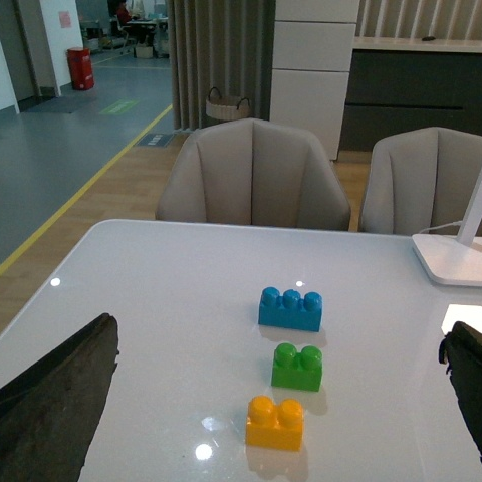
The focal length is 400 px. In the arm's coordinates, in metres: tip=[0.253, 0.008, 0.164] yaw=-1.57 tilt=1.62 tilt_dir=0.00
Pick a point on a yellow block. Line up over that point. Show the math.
Yellow block: at (274, 423)
Spot straight below the gripper: below the picture
Error right in the picture ≈ 0.035 m
Error up in the picture ≈ 0.215 m
Picture right, in the arm's axes = (cos(yaw), sin(yaw)) = (cos(-1.57), sin(-1.57)) = (0.001, -1.000)
Picture up, in the arm's axes = (-sin(yaw), cos(yaw)) = (1.000, 0.001)
Move = error right × picture right + error up × picture up = 0.035 × (0.001, -1.000) + 0.215 × (1.000, 0.001) = (0.215, -0.035) m
New position = tip + move = (0.253, 0.008) + (0.215, -0.035) = (0.468, -0.027) m
Distance to move = √(0.215² + (-0.035)²) = 0.218 m
Lined up before the move (within 0.02 m)? 0.218 ≥ 0.02, so no
